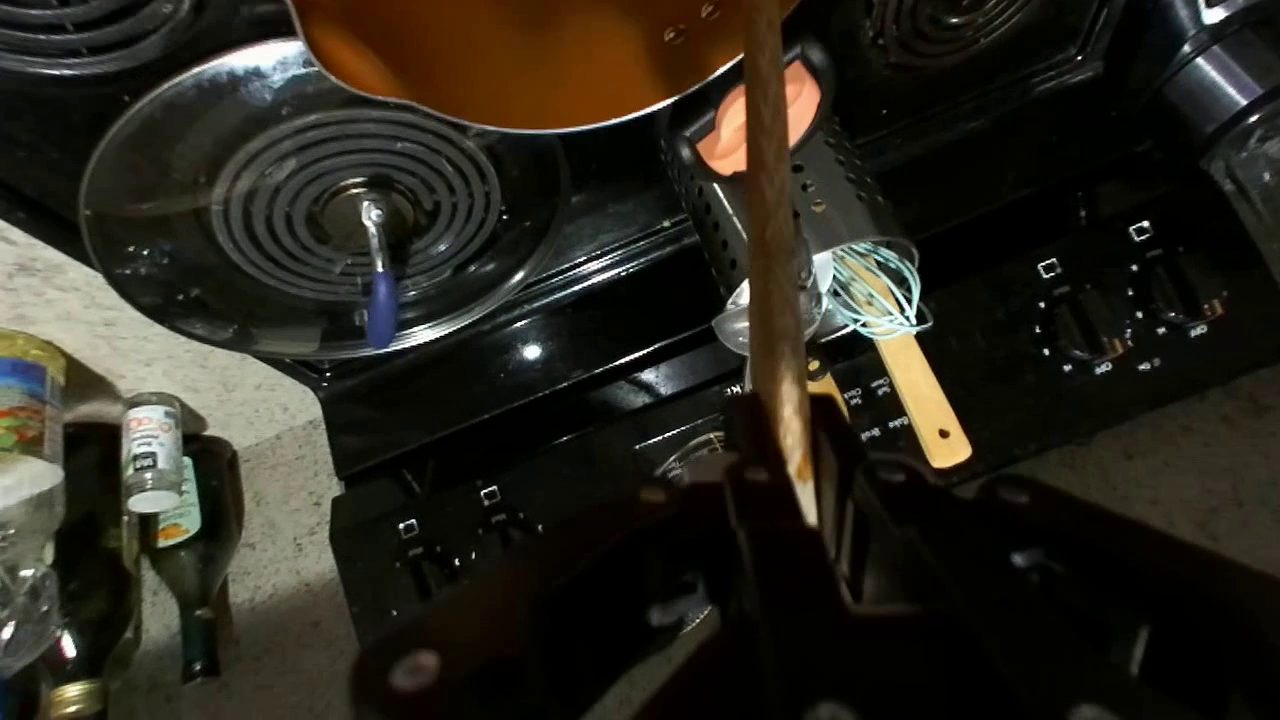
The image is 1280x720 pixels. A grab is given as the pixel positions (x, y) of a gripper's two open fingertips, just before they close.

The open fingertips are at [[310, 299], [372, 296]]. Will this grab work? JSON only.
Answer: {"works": false, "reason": "finger_hits_object"}

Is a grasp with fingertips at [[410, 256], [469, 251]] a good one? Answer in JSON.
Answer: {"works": false, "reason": "misses"}

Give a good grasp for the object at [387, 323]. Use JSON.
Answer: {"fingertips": [[344, 277], [406, 273]]}

